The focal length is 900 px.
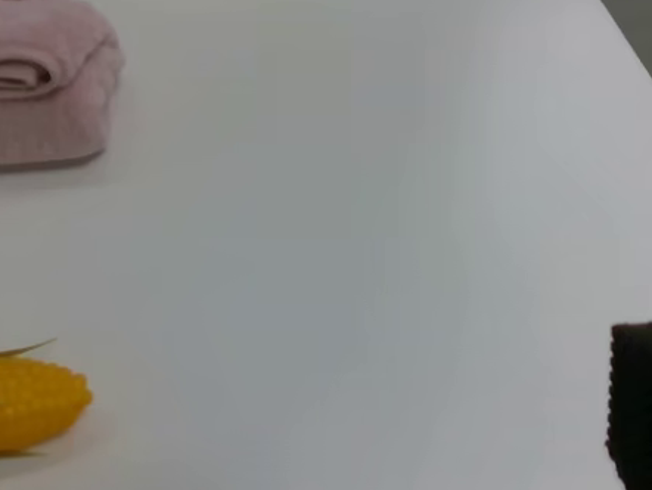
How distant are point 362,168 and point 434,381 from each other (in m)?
0.121

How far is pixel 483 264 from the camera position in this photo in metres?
0.399

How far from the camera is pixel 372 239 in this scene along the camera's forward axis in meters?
0.410

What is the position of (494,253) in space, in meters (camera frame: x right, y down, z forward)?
(0.076, 0.004, 0.403)

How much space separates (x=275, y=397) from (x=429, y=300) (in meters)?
0.079

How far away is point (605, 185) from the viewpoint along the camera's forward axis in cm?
42.5

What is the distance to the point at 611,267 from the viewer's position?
0.394 m

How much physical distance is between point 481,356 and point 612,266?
7.6 centimetres

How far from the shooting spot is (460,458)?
346 mm

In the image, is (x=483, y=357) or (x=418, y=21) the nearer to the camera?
(x=483, y=357)

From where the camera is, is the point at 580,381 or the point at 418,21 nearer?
the point at 580,381

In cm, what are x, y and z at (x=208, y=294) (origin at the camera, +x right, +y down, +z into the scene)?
(-5.2, 2.2, 39.9)

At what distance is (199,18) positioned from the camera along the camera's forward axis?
53.1cm

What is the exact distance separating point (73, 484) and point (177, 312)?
8.2 cm

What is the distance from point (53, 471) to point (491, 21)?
32.9 centimetres

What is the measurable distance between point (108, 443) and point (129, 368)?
1.32 inches

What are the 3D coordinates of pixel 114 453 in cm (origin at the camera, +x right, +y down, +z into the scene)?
(-8.2, 8.1, 35.7)

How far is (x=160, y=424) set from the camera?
0.365 metres

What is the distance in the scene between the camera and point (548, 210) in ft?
1.367

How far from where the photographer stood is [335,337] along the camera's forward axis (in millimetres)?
382
